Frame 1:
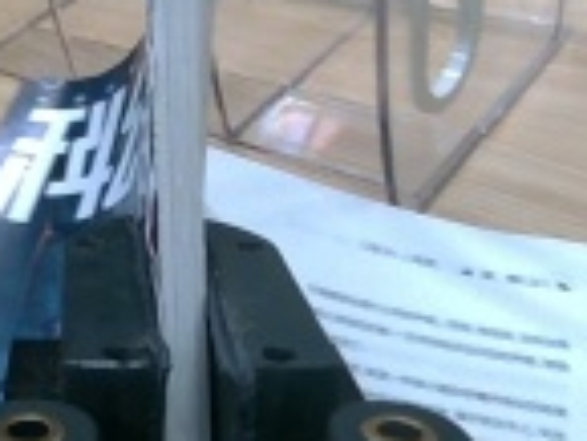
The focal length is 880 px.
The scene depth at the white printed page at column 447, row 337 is 25.7 cm.
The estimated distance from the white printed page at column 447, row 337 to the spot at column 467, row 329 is 0.6 cm.
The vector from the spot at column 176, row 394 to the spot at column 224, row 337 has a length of 0.8 cm.
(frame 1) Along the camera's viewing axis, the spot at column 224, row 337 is 8.7 cm out.
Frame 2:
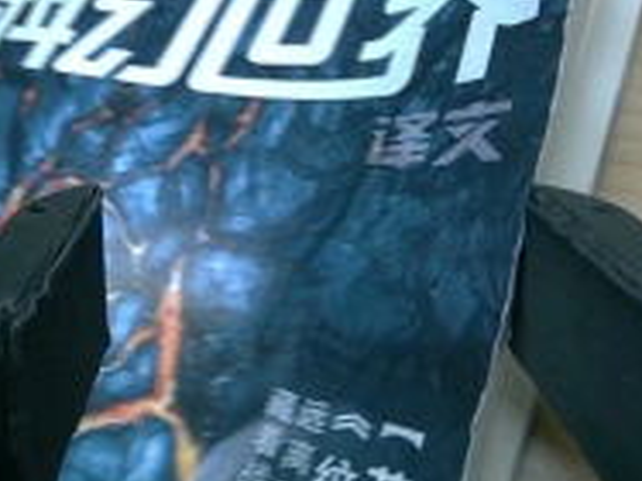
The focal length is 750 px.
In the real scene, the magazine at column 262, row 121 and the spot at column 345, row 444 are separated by 7.0 cm, point to point.
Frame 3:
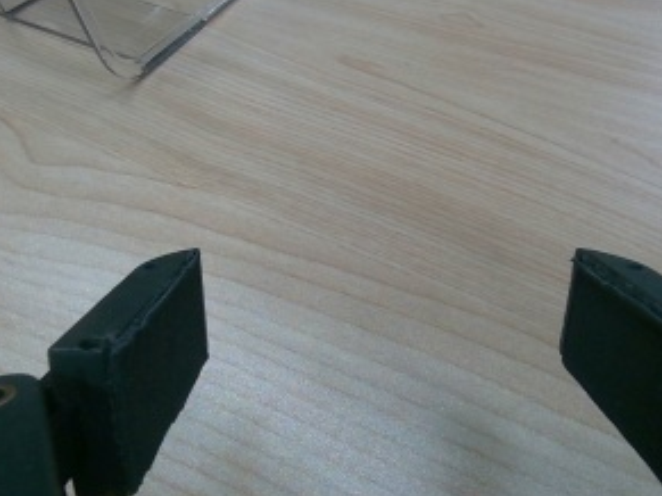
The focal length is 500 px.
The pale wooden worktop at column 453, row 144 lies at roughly 18.4 cm from the camera.
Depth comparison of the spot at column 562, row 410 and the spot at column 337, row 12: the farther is the spot at column 337, row 12.
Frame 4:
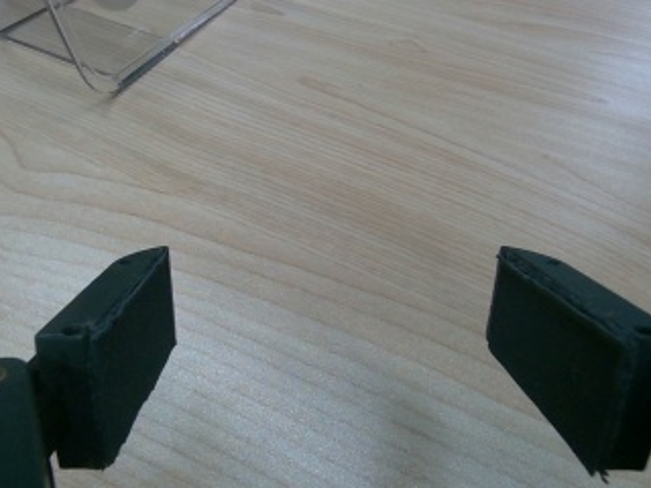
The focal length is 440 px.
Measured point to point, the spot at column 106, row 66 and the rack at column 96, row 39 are 2.5 cm apart.
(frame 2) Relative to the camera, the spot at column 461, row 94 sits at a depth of 13.2 cm.
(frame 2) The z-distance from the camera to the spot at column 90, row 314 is 9.3 cm.
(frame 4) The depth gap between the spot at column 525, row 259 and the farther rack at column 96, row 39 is 12.7 cm.
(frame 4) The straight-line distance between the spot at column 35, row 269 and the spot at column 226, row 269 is 6.3 cm.
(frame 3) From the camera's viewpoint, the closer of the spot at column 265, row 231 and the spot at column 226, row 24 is the spot at column 265, row 231.
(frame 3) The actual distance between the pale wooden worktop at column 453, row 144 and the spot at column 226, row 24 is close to 12.2 cm.
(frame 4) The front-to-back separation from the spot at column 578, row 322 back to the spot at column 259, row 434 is 4.4 cm.
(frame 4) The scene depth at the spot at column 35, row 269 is 13.9 cm.
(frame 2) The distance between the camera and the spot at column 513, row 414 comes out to 11.6 cm.
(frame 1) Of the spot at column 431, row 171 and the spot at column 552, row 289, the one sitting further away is the spot at column 431, row 171.
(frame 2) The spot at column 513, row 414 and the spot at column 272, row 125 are 7.4 cm apart.
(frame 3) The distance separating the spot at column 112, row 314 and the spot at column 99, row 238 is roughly 9.6 cm.
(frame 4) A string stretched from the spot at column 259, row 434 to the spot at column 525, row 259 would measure 8.0 cm.
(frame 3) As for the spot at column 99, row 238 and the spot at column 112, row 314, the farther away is the spot at column 99, row 238.
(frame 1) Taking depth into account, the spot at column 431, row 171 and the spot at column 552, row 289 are 6.3 cm apart.
